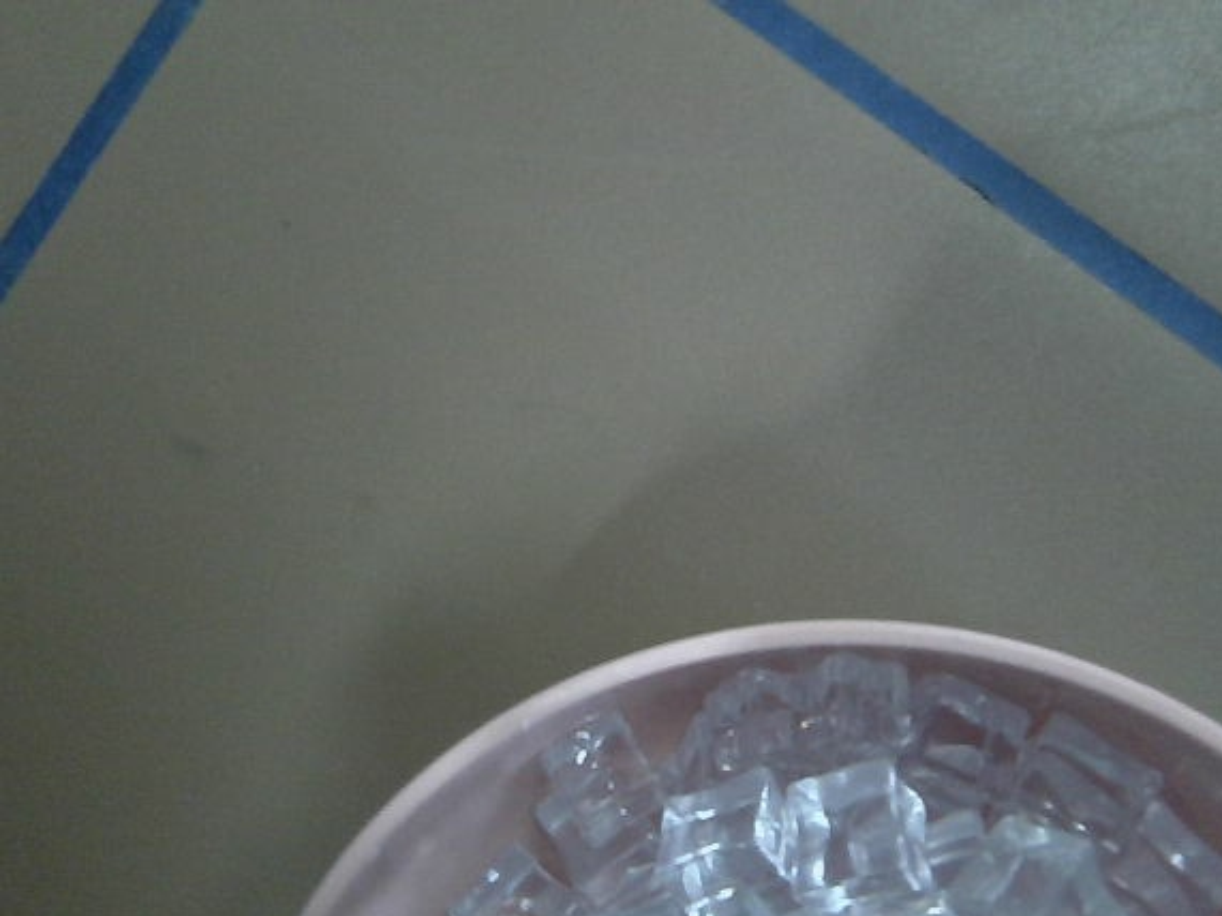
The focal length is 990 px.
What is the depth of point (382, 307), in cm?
25.1
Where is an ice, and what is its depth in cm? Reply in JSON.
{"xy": [852, 822], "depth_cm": 18.9}
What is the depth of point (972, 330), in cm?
23.6
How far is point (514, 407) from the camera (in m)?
0.25
